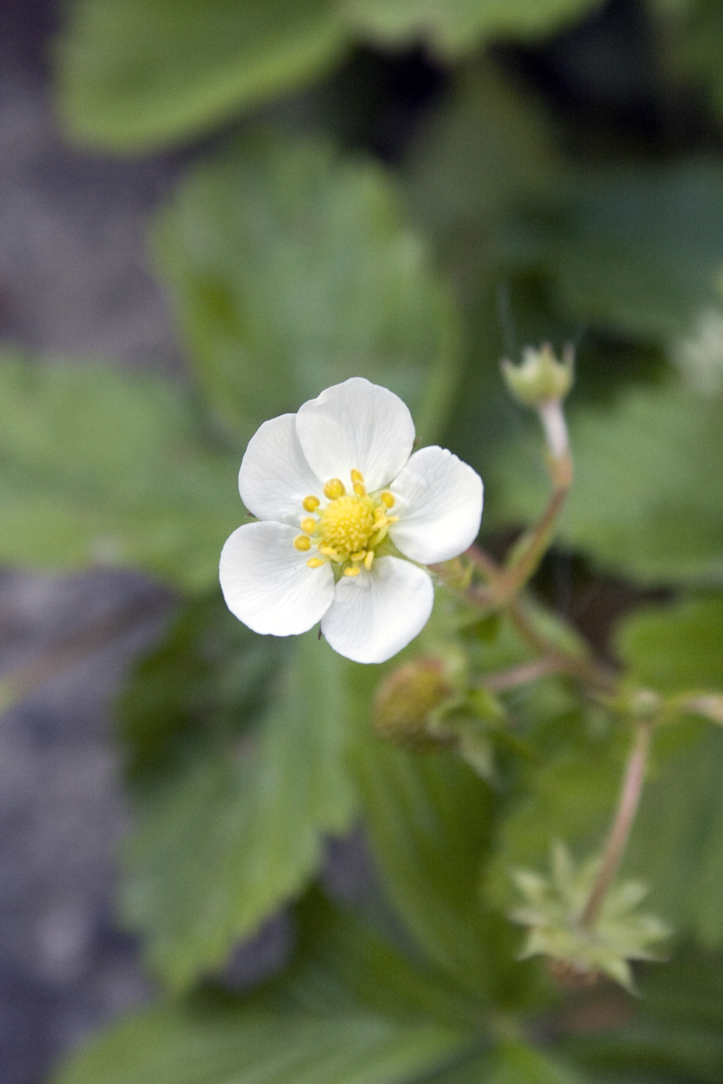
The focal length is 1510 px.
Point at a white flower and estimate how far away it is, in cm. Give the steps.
Location: (346, 522)
Edges: (305, 631), (394, 395)
Apparent span = √((394 - 305)² + (631 - 395)²) = 252 px
Real span ≈ 1.6 cm
Depth = focal length × real span / apparent span = 1510 × 1.6 / 252 = 9.6 cm
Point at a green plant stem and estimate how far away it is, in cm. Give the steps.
Location: (619, 824)
Edges: (589, 928), (649, 722)
Apparent span = √((649 - 589)² + (928 - 722)²) = 215 px
Real span ≈ 1.5 cm
Depth = focal length × real span / apparent span = 1510 × 1.5 / 215 = 10.5 cm
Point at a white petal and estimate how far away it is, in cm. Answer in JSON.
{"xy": [436, 506], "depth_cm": 9.2}
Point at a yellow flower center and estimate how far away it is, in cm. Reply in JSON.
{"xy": [346, 525], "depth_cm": 9.4}
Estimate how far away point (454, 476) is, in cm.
9.0
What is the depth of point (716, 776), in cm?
12.7
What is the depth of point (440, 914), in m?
0.139
